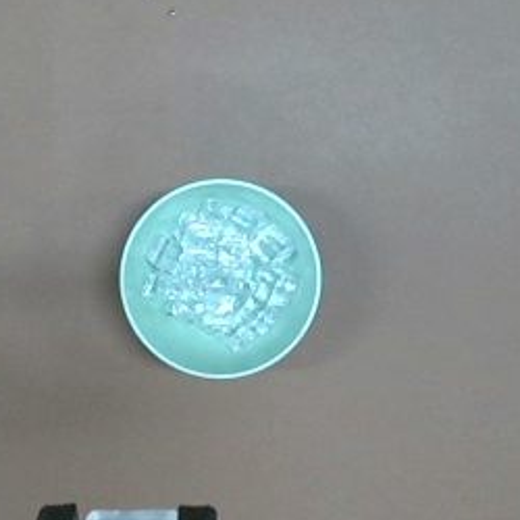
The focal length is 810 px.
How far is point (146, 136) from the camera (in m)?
0.583
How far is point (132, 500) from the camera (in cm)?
61.1
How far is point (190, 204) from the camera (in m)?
0.560
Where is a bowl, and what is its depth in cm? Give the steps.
Pixel: (196, 352)
Edge pixels: (119, 278), (321, 278)
Apparent span = 321 - 119 = 202 px
Real span ≈ 13.7 cm
Depth = focal length × real span / apparent span = 810 × 13.7 / 202 = 54.9 cm
